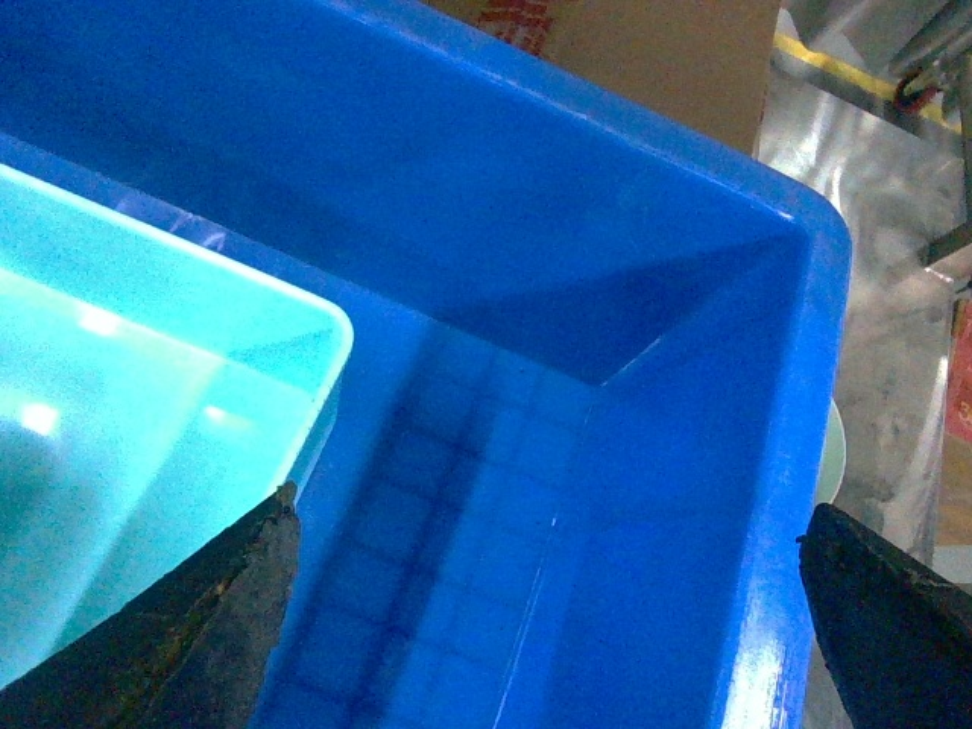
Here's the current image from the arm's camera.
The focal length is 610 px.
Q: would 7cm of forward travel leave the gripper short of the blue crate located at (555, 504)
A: yep
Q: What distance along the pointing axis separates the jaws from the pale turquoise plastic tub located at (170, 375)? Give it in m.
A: 0.161
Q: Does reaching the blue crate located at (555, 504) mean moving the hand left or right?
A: right
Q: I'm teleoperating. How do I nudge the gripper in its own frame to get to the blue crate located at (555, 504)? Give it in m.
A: right 0.018, down 0.138, forward 0.156
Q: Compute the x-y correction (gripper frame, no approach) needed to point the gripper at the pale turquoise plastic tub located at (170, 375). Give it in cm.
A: left 16.0, down 6.8
